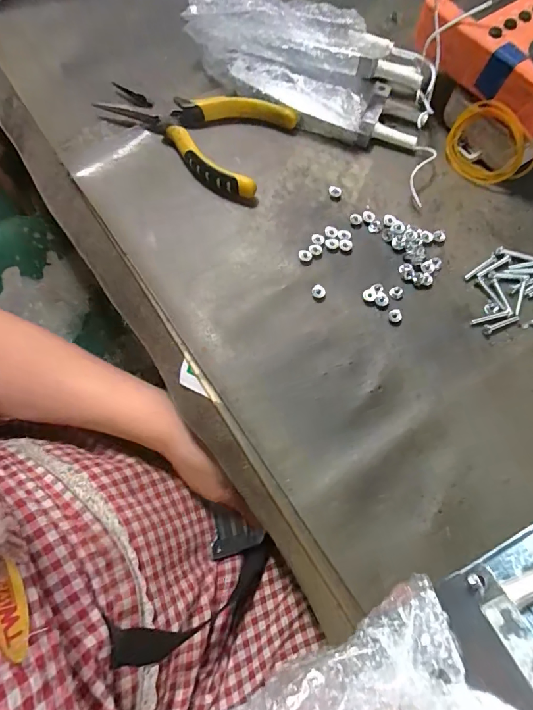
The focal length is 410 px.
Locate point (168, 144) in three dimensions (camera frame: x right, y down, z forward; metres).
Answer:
(-0.078, -0.167, 0.325)

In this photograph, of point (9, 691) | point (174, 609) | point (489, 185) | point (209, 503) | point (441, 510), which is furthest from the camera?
point (209, 503)

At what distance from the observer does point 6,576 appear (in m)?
0.164

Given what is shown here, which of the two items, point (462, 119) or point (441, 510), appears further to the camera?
point (462, 119)

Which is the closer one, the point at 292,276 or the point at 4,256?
the point at 292,276

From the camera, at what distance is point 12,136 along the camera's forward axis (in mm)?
364

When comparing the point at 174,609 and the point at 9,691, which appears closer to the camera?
the point at 9,691

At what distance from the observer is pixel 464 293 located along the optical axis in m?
0.282

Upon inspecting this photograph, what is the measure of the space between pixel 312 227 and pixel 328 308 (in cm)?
6.5

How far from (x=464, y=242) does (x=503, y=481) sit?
16.7 cm

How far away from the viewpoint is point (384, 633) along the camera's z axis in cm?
17.3

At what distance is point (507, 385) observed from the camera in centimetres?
26.0

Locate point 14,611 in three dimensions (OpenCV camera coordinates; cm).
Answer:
(-10.0, 10.2, 16.2)

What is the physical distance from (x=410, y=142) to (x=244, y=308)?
0.612ft

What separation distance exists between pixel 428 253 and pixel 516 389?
0.109 m

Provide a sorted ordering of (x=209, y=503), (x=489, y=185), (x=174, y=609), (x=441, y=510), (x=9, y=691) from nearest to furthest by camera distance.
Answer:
(x=9, y=691) → (x=441, y=510) → (x=174, y=609) → (x=489, y=185) → (x=209, y=503)

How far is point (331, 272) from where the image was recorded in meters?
0.286

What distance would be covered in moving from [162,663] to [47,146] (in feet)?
1.272

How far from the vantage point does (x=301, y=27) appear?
1.021 feet

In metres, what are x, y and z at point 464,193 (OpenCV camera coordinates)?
(0.151, -0.123, 0.309)

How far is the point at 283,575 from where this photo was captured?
33.0 cm

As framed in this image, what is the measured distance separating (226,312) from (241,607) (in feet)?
0.750

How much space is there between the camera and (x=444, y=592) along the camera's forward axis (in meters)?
0.173
